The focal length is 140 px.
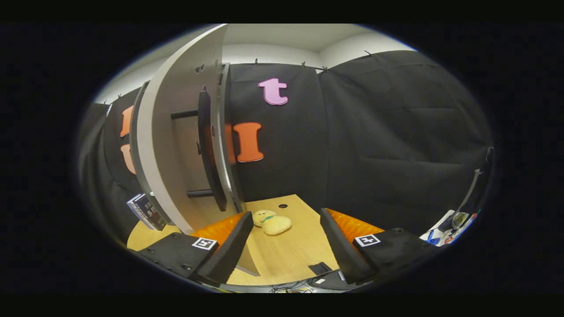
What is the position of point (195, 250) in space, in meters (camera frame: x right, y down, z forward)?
(-0.056, 0.061, 0.060)

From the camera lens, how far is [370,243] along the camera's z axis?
0.07 m

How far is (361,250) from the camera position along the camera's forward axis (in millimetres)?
65

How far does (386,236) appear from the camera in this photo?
0.227 ft

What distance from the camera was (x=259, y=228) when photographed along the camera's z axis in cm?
72.7

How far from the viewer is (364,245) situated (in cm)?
6.7

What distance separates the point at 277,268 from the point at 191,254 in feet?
1.89

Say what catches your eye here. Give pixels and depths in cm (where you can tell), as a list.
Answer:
- flat grey cabinet (187,132)
- smooth wooden worktop (282,259): 49.4 cm

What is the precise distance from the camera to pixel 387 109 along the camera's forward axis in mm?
734

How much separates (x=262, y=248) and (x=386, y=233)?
0.67 meters

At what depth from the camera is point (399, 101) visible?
0.64 metres

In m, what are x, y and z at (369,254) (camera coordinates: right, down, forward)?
(0.050, 0.061, 0.058)

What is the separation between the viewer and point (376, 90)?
74.2 cm
